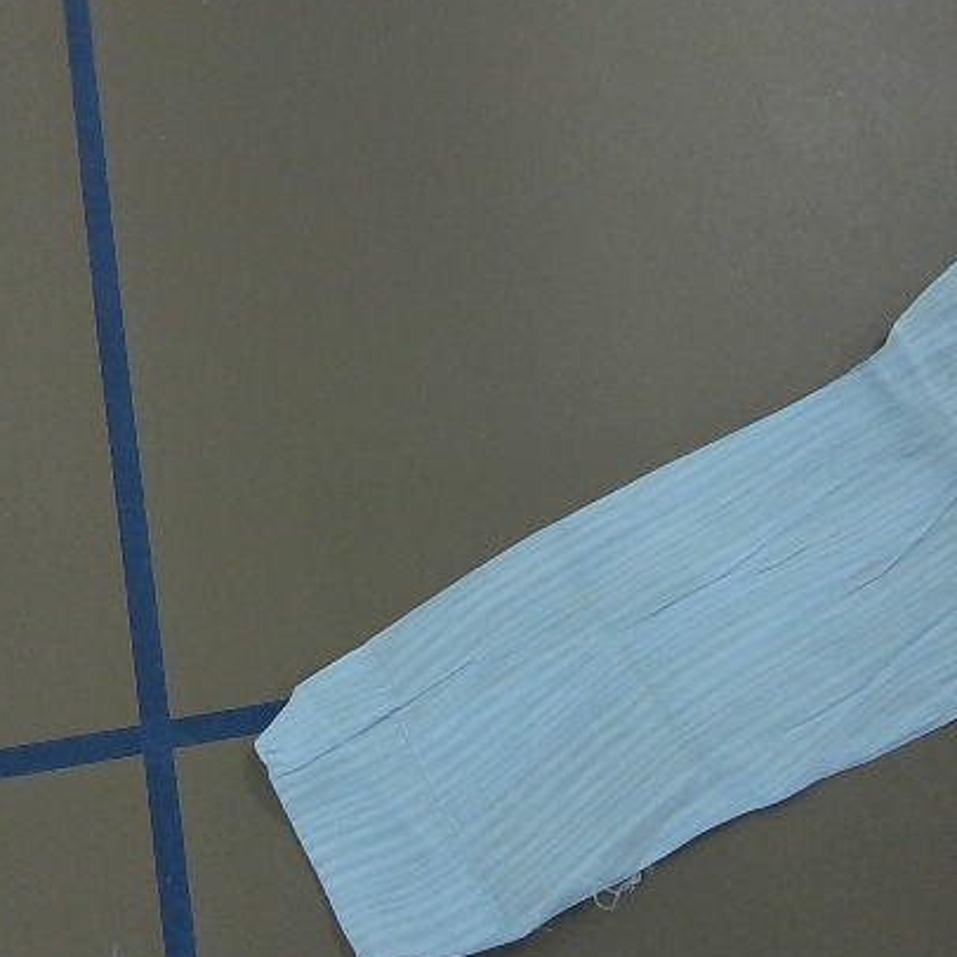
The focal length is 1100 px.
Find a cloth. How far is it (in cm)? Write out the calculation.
Location: (800, 597)
Opposite edges: (742, 432), (947, 720)
Size in the image = √((947 − 742)² + (720 − 432)²) = 354 px
True size ≈ 13.2 cm
Distance = focal length × true size / size in the image = 1100 × 13.2 / 354 = 41.0 cm
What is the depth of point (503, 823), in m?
0.383
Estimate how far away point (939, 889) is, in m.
0.394
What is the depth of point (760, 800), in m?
0.394
